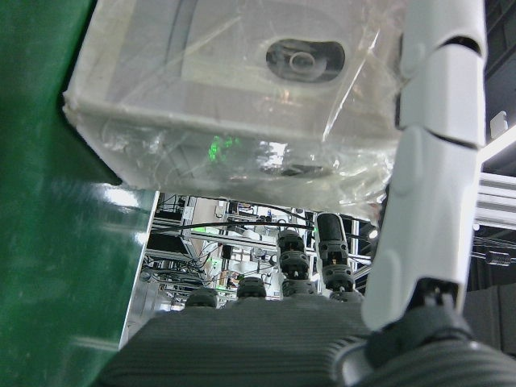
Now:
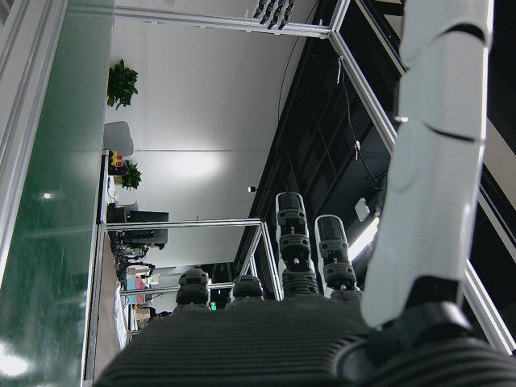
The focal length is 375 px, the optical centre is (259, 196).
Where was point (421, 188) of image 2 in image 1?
moved
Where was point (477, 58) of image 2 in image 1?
moved
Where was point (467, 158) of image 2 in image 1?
moved
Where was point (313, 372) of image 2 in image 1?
on the gripper
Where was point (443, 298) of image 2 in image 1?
on the gripper
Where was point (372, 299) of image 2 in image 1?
on the gripper
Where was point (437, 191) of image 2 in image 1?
moved
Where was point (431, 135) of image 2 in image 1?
moved
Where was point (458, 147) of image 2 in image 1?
moved
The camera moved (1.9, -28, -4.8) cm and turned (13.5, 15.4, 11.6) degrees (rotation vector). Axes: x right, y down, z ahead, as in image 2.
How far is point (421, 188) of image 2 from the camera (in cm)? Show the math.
In image 1: it moved, so can't triangulate
Estimated depth ≈ 9.0 cm
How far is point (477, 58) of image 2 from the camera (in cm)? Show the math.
In image 1: it moved, so can't triangulate
Estimated depth ≈ 9.4 cm
